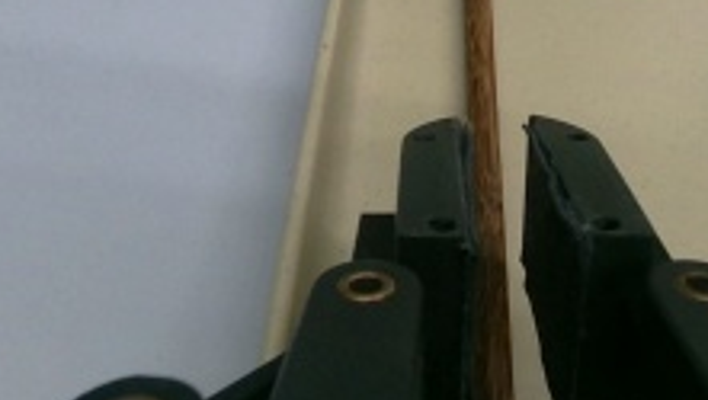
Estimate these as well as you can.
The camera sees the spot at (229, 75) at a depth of one hundred forty-two millimetres.
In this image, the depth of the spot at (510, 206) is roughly one hundred twenty-one millimetres.
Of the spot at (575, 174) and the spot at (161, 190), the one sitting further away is the spot at (161, 190).
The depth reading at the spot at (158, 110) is one hundred thirty-five millimetres.
